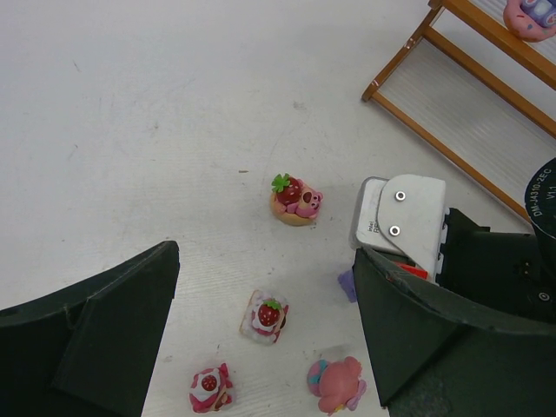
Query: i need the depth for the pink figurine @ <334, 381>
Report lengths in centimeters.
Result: 33.1
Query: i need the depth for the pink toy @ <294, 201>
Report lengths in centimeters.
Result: 39.1
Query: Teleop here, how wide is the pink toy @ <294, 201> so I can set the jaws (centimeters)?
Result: 5.9
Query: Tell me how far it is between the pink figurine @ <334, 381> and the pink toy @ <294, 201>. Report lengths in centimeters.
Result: 19.1
